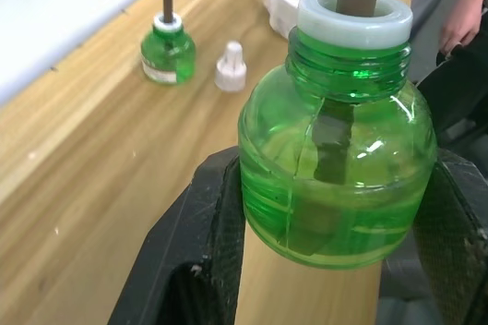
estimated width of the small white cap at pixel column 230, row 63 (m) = 0.025
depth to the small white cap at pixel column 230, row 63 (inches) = 12.1
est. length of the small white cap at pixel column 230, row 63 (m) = 0.043
